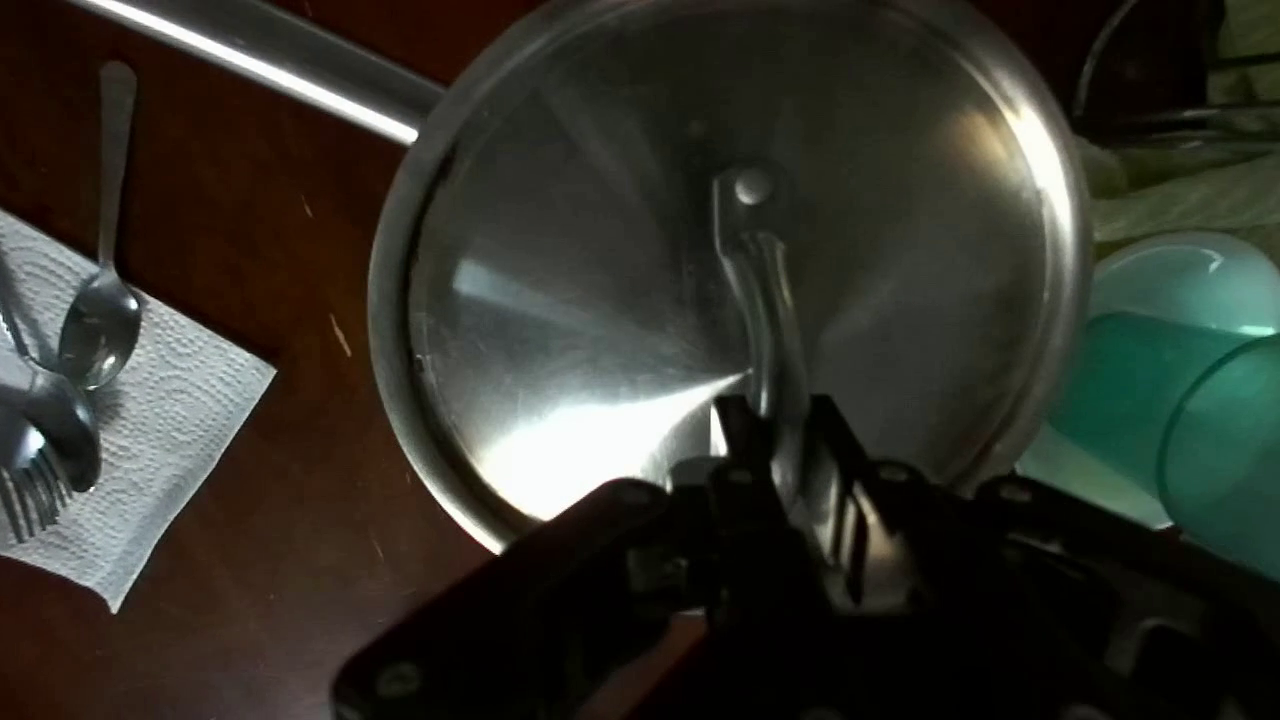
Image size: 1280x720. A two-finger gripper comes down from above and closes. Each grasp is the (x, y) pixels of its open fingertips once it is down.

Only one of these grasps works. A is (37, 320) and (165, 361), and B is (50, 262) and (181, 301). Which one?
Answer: A

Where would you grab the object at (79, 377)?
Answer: [[24, 337], [188, 345]]

